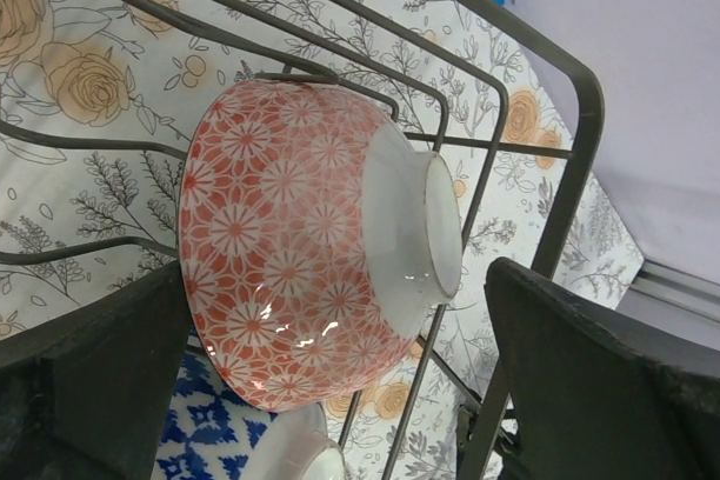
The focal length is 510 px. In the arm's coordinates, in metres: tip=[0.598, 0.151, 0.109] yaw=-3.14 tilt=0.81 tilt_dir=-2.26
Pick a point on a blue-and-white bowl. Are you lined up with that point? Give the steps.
Blue-and-white bowl: pixel (215, 439)
Where the gripper would land if it went straight down: (339, 265)
Offset right in the picture: about -0.038 m
Offset up in the picture: about -0.051 m
Picture right, in the arm's axes = (cos(yaw), sin(yaw)) = (cos(-3.14), sin(-3.14)) = (-1.000, -0.002)
Picture up, in the arm's axes = (-sin(yaw), cos(yaw)) = (0.002, -1.000)
Move = offset right * picture right + offset up * picture up = -0.038 * (-1.000, -0.002) + (-0.051) * (0.002, -1.000) = (0.038, 0.051) m
Goal = tip + move = (0.598, 0.151) + (0.038, 0.051) = (0.636, 0.202) m
Distance to move = sqrt(0.038^2 + 0.051^2) = 0.064 m
Lined up (within 0.02 m)? 0.064 >= 0.02, so no
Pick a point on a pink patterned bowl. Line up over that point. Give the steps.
Pink patterned bowl: pixel (298, 238)
Where the gripper would land if it went straight down: (339, 265)
Offset right in the picture: about -0.017 m
Offset up in the picture: about 0.013 m
Picture right, in the arm's axes = (cos(yaw), sin(yaw)) = (cos(-3.14), sin(-3.14)) = (-1.000, -0.002)
Picture up, in the arm's axes = (-sin(yaw), cos(yaw)) = (0.002, -1.000)
Move = offset right * picture right + offset up * picture up = -0.017 * (-1.000, -0.002) + 0.013 * (0.002, -1.000) = (0.017, -0.013) m
Goal = tip + move = (0.598, 0.151) + (0.017, -0.013) = (0.615, 0.138) m
Distance to move = sqrt(0.017^2 + (-0.013)^2) = 0.021 m
Lined up before moving (within 0.02 m)? 0.021 >= 0.02, so no
